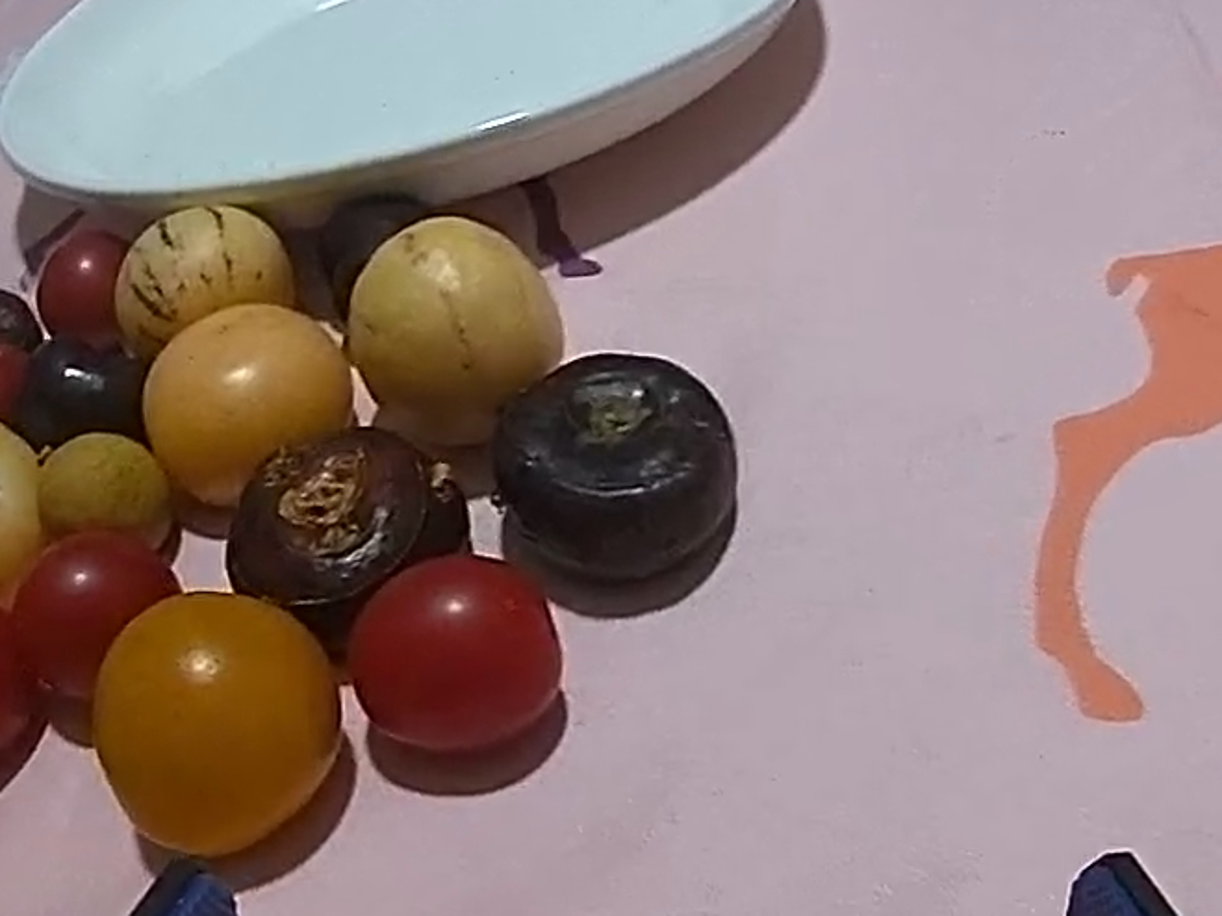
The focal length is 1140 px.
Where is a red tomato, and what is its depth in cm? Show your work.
Location: (458, 666)
Edge pixels: (349, 654), (560, 654)
Size in pixels = 560 - 349 = 211 px
Physical size: about 3.1 cm
Distance = focal length * physical size / size in pixels = 1140 * 3.1 / 211 = 16.7 cm
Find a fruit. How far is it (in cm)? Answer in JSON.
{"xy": [210, 699], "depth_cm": 14.8}
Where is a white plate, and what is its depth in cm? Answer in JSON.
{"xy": [458, 21], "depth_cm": 33.3}
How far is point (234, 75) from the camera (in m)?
0.334
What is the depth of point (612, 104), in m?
0.236
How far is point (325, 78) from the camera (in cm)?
32.0
